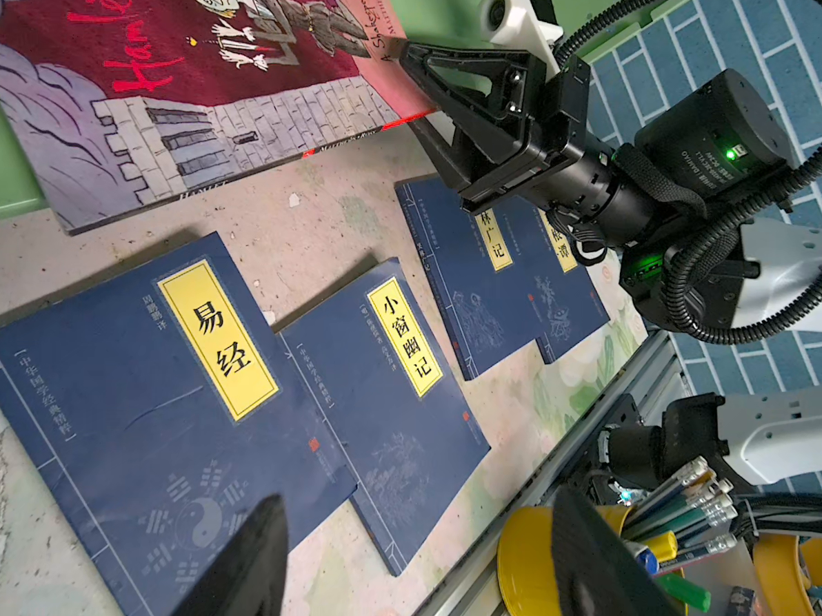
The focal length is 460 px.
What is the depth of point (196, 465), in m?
0.264
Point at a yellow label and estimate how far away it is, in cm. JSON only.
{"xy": [195, 295], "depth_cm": 28.6}
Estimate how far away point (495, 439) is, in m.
0.446
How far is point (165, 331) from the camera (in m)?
0.272
